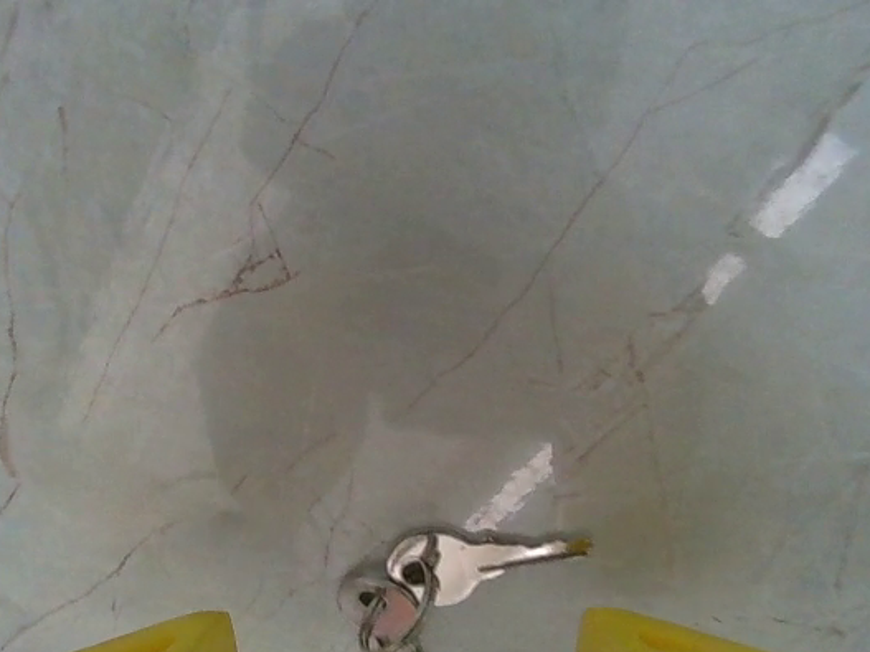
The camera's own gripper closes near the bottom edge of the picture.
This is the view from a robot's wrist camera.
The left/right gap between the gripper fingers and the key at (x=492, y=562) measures 0.5 inches to the right.
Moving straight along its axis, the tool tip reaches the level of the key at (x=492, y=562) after 0.4 inches.
